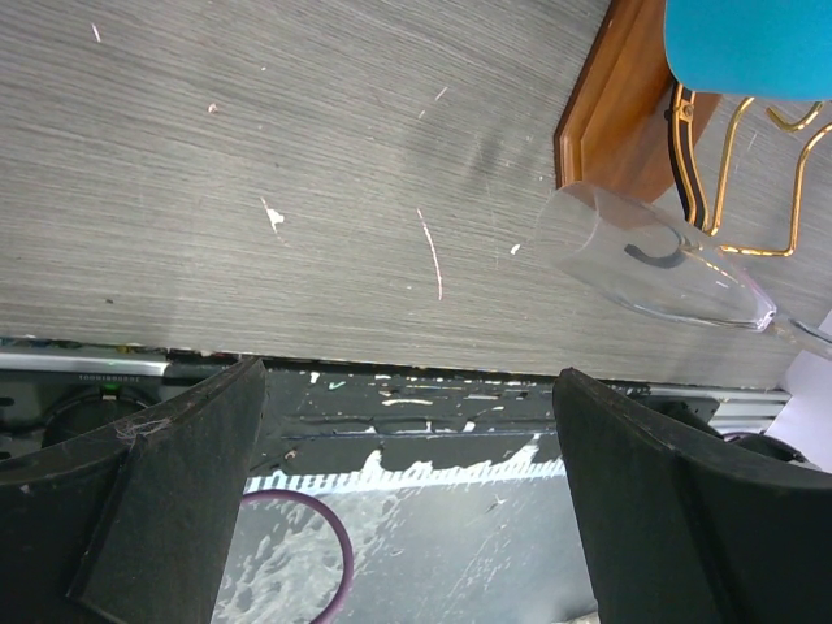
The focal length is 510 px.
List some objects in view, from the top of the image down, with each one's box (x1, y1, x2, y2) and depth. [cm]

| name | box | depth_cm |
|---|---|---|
| blue plastic object | [664, 0, 832, 101] | 19.0 |
| wooden stand | [555, 0, 720, 202] | 36.7 |
| white paper sheet | [767, 312, 832, 473] | 77.7 |

